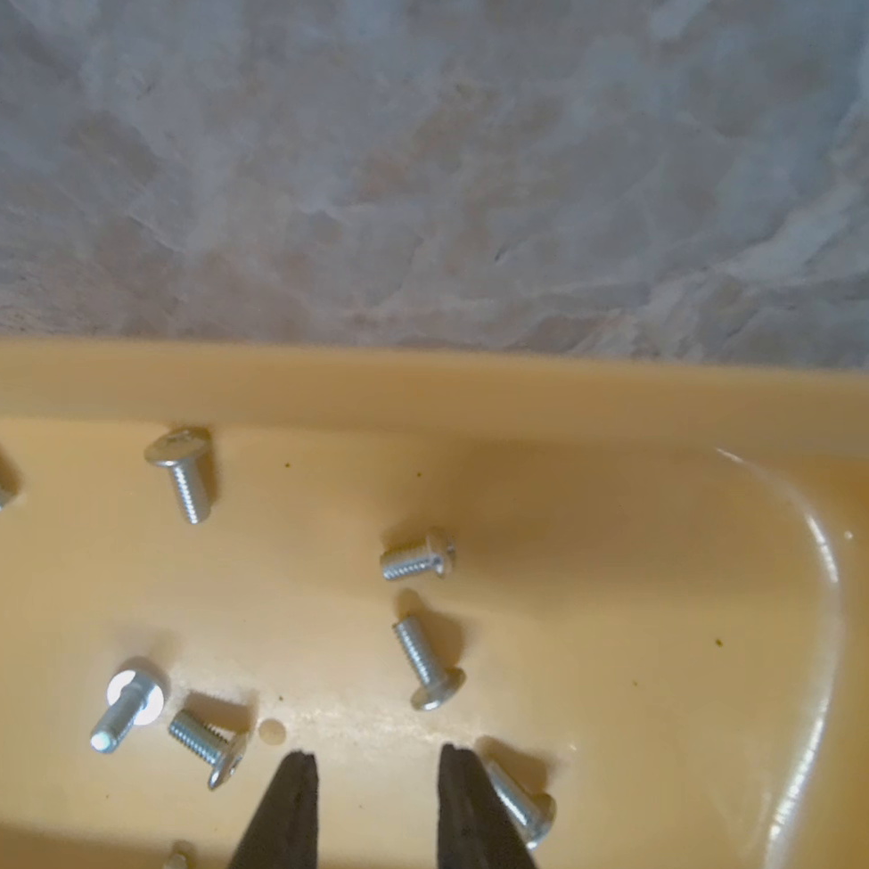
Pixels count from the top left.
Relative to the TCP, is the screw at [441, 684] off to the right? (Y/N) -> Y
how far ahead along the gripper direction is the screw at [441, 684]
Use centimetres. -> 2.6
